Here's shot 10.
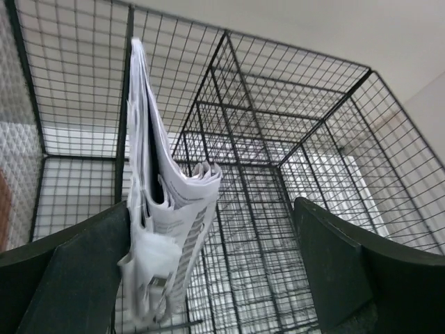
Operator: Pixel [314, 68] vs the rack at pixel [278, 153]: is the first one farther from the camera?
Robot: no
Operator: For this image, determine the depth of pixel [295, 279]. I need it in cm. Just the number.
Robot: 43.2
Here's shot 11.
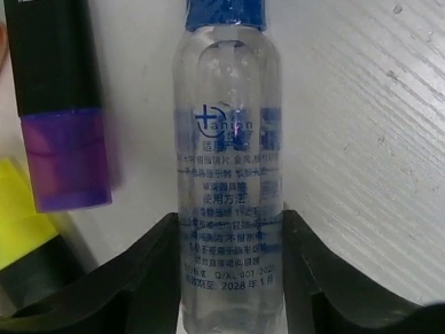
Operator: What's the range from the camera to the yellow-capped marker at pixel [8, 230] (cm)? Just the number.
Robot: 15.5
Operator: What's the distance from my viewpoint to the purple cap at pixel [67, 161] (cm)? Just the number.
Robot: 14.5
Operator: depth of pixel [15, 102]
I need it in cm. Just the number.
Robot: 16.2
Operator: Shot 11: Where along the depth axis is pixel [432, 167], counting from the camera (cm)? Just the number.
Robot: 13.9
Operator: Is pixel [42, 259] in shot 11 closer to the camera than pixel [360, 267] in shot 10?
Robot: no
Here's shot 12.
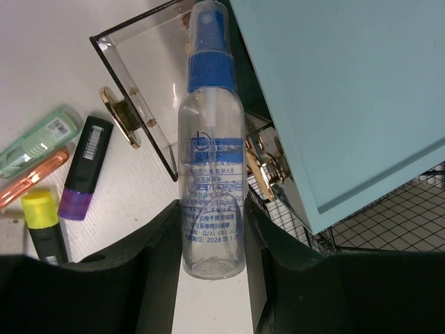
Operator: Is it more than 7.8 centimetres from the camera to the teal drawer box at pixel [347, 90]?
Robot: yes
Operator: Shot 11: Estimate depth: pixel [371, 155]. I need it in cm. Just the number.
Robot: 14.2
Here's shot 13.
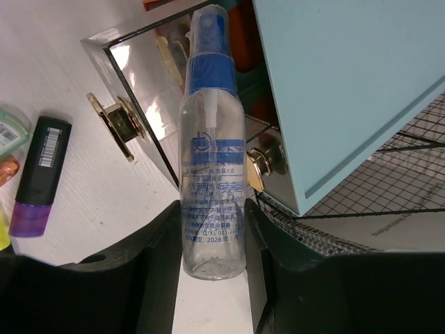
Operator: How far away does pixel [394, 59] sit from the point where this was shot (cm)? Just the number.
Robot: 20.6
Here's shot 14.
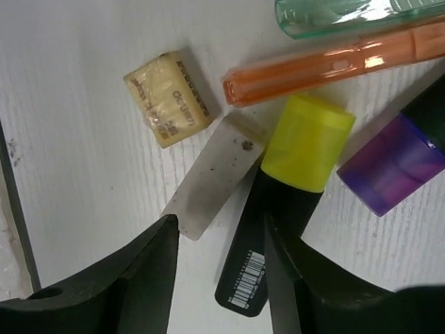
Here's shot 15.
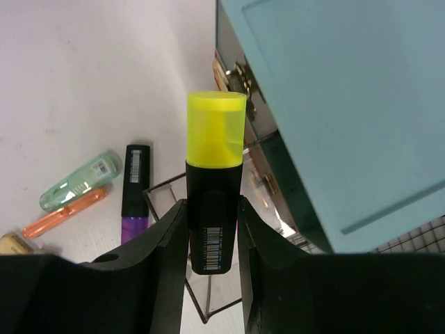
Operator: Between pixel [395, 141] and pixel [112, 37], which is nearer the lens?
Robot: pixel [395, 141]
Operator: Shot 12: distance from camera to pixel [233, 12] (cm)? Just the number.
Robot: 12.6
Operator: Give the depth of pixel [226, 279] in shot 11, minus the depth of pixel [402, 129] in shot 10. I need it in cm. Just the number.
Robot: -44.4
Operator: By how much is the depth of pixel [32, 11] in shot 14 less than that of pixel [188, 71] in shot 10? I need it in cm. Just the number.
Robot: 23.2
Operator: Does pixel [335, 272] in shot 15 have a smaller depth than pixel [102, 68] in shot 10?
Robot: yes
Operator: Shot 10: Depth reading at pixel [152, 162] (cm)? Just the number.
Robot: 15.5
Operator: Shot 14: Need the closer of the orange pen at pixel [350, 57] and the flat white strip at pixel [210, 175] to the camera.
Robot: orange pen
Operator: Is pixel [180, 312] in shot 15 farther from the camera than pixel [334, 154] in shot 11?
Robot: no
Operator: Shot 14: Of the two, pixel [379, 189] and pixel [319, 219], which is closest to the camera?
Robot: pixel [379, 189]
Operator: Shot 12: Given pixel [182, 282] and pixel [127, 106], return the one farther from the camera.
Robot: pixel [182, 282]
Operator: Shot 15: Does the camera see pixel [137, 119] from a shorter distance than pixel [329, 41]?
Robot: no
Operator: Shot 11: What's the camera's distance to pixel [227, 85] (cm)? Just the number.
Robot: 12.4
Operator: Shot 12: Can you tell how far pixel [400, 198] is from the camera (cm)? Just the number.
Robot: 34.4
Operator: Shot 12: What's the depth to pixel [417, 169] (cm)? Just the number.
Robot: 18.7
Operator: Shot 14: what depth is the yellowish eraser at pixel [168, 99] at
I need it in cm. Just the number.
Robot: 14.4
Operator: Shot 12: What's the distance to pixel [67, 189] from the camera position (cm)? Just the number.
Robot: 26.1
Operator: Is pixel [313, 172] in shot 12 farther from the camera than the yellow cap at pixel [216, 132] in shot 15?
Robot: yes
